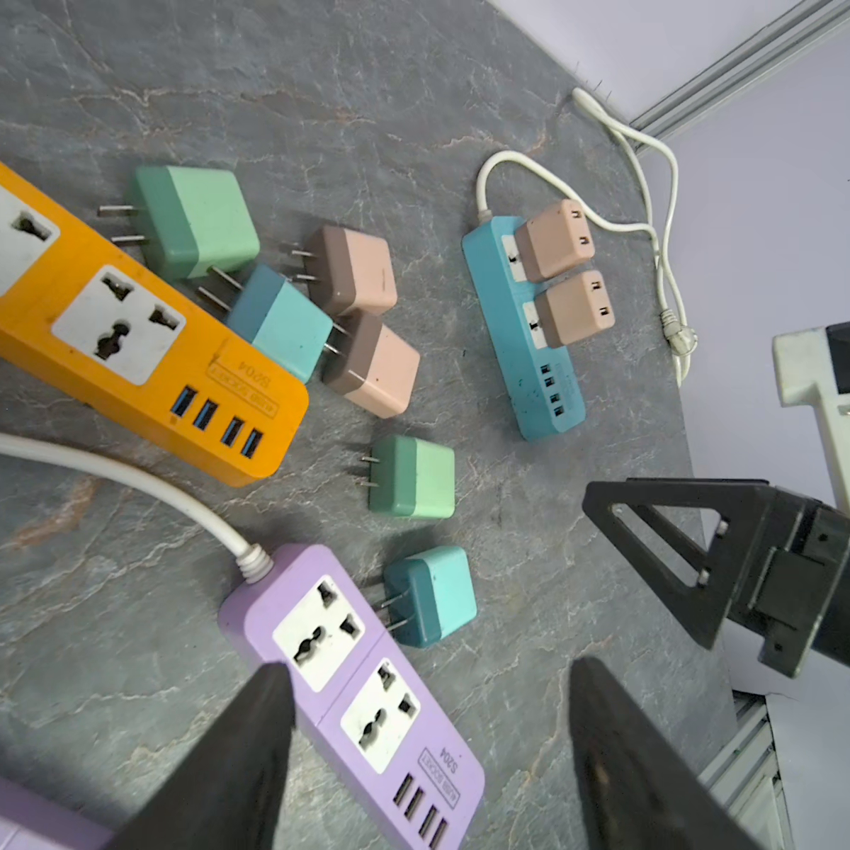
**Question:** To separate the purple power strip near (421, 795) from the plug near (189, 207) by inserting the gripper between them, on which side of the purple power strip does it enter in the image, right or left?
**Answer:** Left.

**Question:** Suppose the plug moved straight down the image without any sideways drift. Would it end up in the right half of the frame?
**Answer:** No.

